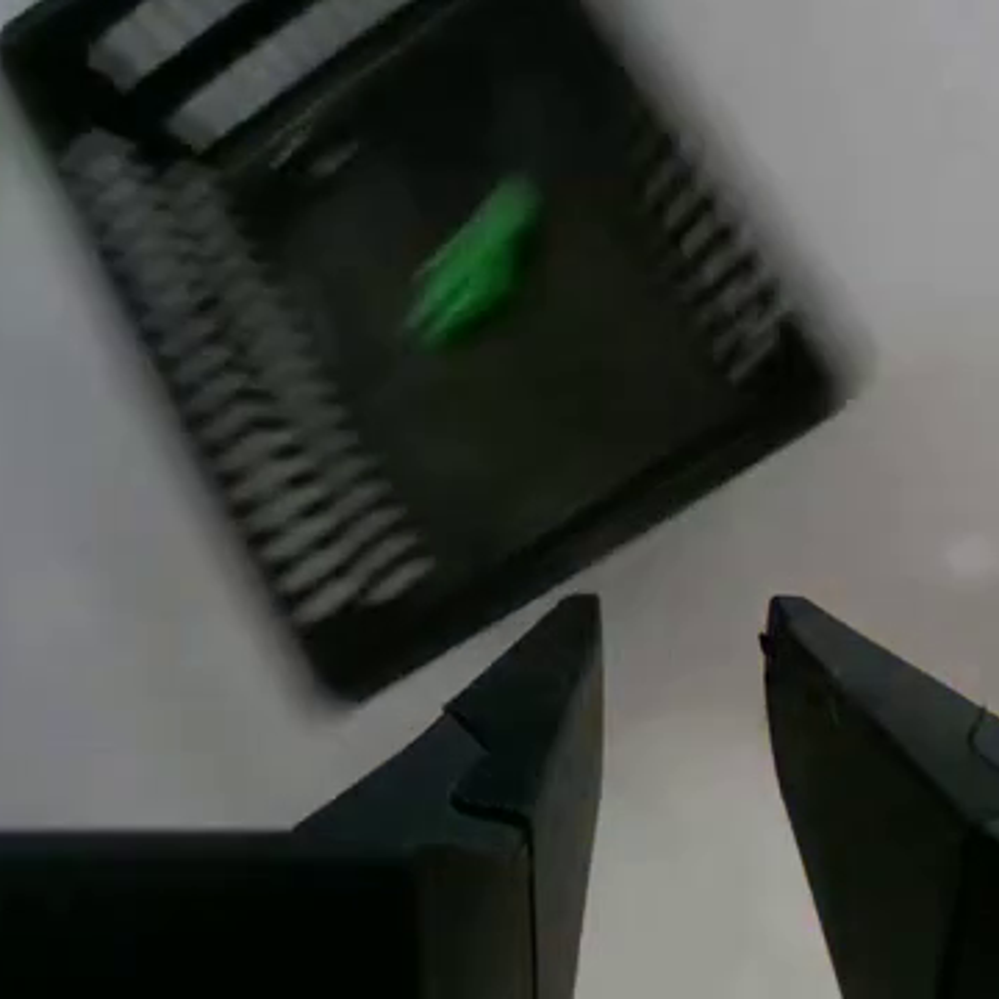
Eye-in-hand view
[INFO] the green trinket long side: 42 mm
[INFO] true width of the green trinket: 19 mm
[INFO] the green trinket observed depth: 202 mm
